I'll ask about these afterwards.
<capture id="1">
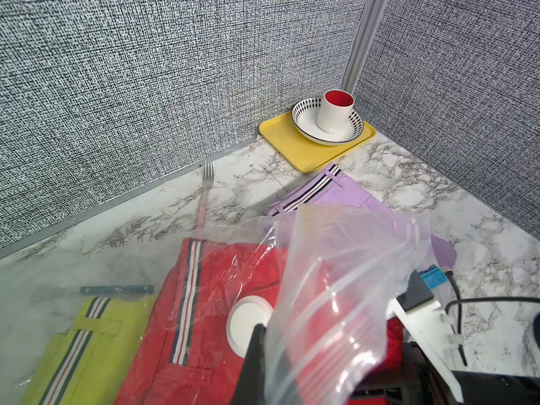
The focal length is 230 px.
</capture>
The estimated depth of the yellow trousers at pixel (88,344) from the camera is 0.239 meters.
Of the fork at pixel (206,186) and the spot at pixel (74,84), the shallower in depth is the spot at pixel (74,84).
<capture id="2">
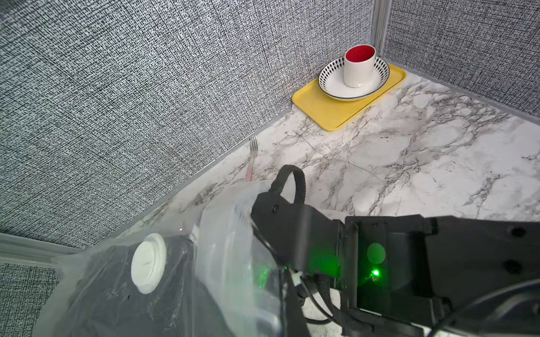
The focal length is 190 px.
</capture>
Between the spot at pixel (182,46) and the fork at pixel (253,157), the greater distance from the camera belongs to the fork at pixel (253,157).
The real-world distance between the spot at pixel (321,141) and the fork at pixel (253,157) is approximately 0.203 meters.
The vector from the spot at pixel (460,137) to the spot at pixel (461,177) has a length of 0.103 meters.
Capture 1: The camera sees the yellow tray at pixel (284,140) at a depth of 0.618 meters.
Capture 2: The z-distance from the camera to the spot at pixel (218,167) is 0.581 meters.
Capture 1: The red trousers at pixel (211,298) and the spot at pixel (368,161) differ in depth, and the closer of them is the red trousers at pixel (211,298).
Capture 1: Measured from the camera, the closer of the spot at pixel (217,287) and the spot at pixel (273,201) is the spot at pixel (217,287).
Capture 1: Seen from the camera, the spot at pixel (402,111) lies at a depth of 0.694 meters.
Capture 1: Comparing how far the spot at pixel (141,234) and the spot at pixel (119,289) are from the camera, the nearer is the spot at pixel (119,289).
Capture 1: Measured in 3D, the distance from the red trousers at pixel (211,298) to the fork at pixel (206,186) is 0.292 meters.
